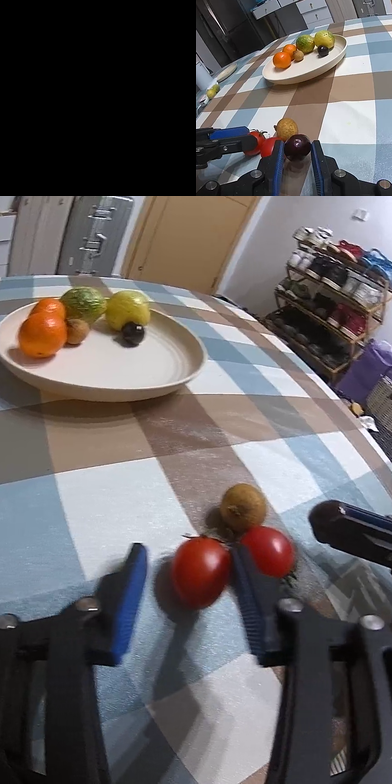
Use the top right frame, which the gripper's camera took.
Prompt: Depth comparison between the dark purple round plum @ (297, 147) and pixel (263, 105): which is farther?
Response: Pixel (263, 105).

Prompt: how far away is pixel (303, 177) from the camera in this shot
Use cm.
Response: Around 13 cm.

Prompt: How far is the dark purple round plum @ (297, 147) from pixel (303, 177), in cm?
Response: Around 4 cm.

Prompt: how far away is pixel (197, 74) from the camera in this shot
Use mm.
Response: Around 959 mm.

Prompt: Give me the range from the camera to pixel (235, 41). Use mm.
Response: Around 2132 mm.

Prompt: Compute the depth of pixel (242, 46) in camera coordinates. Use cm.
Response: Around 216 cm.

